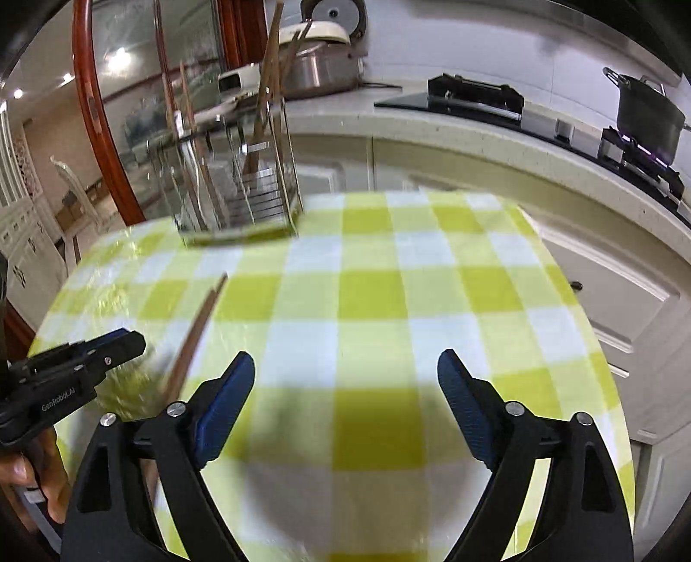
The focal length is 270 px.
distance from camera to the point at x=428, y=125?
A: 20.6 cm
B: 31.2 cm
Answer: B
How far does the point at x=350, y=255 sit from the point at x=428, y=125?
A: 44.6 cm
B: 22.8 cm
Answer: B
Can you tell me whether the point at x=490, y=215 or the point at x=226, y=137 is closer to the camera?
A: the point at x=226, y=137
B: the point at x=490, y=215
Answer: A
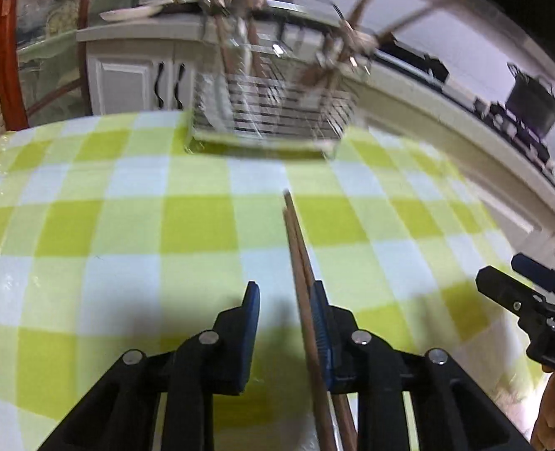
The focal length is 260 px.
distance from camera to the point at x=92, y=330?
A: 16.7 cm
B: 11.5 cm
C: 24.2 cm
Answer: B
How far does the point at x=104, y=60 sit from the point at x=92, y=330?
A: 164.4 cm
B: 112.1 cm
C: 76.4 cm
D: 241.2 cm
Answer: C
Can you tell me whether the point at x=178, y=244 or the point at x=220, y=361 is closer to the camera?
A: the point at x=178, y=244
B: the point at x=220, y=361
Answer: B
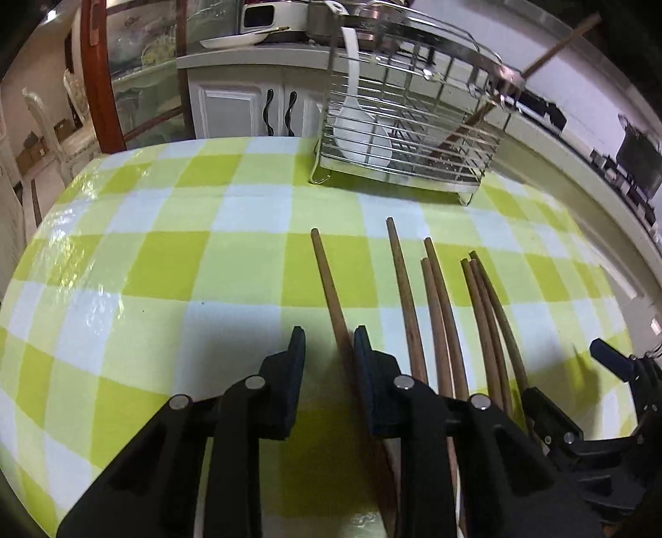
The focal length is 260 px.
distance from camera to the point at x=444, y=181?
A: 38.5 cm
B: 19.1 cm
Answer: B
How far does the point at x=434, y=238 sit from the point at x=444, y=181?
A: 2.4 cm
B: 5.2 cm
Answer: B
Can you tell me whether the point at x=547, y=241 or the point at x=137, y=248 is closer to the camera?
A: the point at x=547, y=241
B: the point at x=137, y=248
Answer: B
